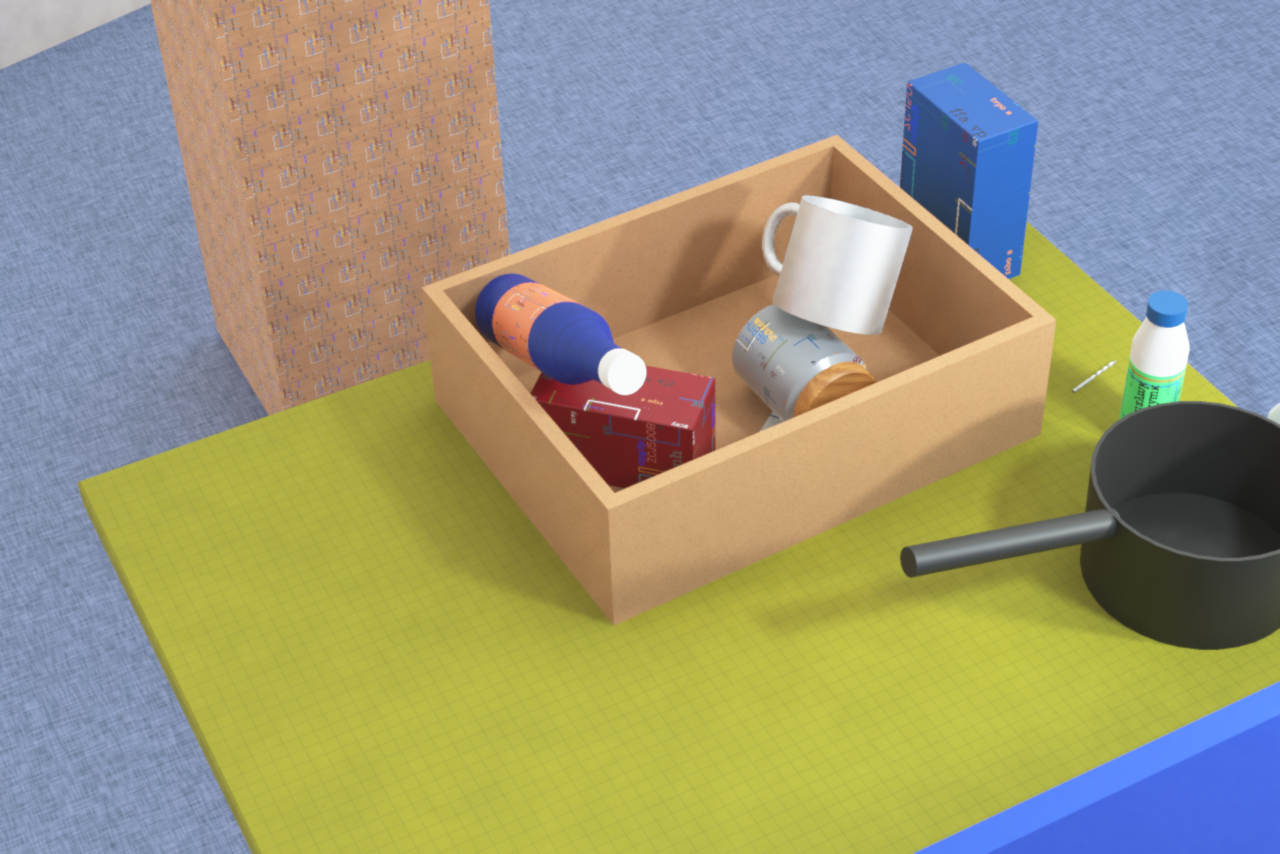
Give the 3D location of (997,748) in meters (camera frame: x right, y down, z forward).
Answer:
(0.250, 0.225, 1.492)

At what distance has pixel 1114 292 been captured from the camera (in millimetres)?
3355

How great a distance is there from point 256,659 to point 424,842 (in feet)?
0.71

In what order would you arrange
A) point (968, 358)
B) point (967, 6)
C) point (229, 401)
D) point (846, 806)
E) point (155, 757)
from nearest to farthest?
point (846, 806)
point (968, 358)
point (155, 757)
point (229, 401)
point (967, 6)

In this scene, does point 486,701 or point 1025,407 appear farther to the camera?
point 1025,407

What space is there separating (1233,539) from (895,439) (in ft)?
0.88

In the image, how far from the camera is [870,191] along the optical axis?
1807mm

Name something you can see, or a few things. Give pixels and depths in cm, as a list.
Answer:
- box (635,422): 164.1 cm
- bottle (555,334): 158.9 cm

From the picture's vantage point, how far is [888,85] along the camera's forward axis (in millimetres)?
3810

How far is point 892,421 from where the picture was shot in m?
1.62

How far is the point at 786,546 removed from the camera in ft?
5.39

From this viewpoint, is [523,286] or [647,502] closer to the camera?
[647,502]

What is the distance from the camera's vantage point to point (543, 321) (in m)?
1.60

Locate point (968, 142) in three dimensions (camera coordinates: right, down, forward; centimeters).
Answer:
(27.3, -23.7, 177.3)

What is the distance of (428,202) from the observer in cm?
296.2

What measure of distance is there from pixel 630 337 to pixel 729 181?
0.519 feet

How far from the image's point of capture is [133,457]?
3.13m

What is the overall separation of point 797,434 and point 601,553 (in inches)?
6.64
